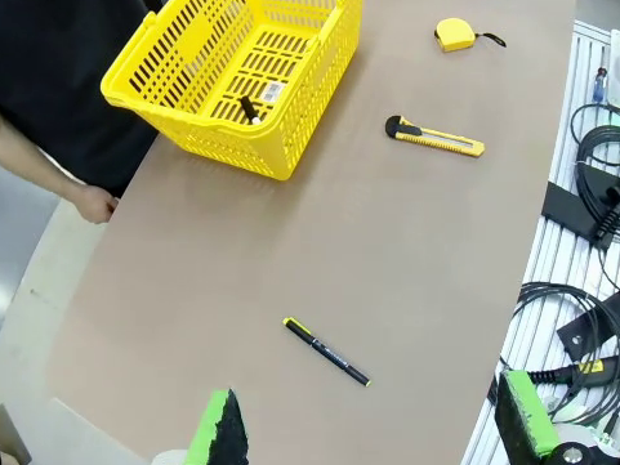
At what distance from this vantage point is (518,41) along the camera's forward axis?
0.692 meters

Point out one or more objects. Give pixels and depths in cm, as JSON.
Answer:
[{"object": "rack", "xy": [612, 192], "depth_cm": 68.3}]

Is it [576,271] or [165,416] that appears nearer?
[165,416]

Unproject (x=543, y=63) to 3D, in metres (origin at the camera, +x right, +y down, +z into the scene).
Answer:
(0.380, -0.283, 0.669)

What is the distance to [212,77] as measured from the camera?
0.720m

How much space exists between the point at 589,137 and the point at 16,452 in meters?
2.135

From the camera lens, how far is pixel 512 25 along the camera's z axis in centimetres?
70.7

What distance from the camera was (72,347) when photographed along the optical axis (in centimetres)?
62.6

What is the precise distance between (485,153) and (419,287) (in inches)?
8.66

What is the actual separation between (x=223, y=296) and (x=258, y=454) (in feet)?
0.693

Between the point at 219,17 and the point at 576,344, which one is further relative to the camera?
the point at 219,17

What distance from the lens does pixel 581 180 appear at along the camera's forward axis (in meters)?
0.720

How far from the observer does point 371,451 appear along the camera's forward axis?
51.4 centimetres

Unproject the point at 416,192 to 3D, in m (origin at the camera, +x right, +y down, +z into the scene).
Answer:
(0.145, -0.055, 0.623)

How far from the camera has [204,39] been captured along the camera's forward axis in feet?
2.186

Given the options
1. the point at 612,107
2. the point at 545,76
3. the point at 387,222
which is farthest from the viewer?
the point at 612,107

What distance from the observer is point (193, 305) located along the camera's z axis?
0.617 m

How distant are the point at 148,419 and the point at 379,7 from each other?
2.492 ft
